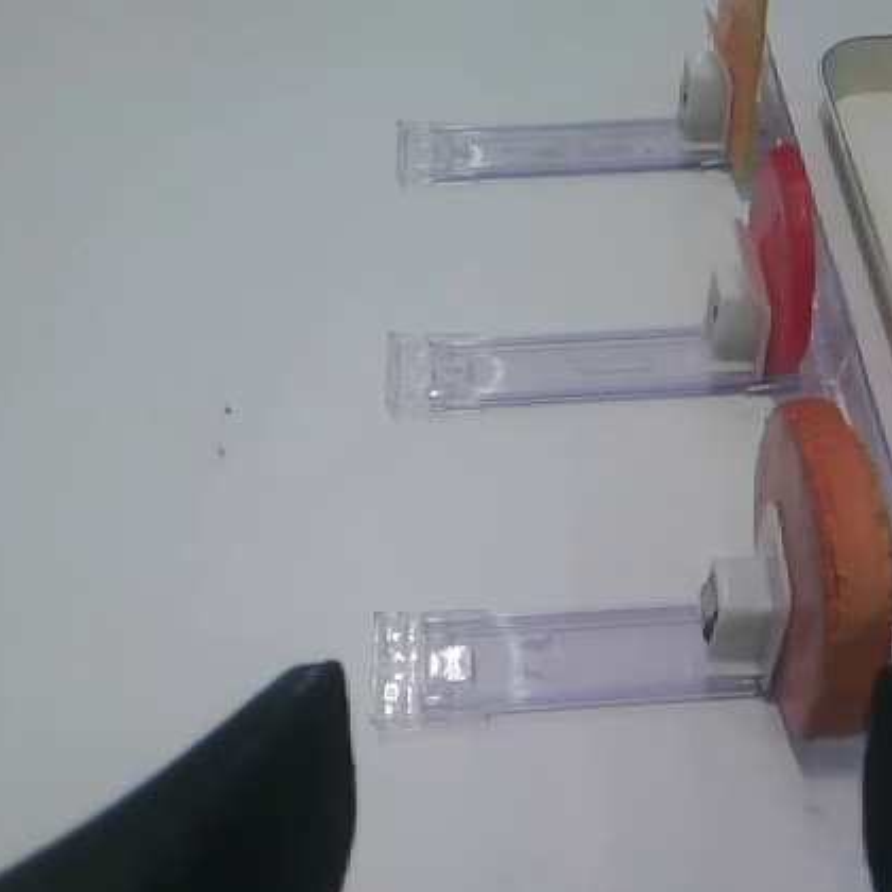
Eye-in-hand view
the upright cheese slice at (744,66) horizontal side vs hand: Right.
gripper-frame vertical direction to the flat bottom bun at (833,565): Down.
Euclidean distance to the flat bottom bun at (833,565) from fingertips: 0.145 meters.
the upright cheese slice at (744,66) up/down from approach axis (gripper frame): 0.064 meters up.
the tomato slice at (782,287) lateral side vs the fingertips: Right.
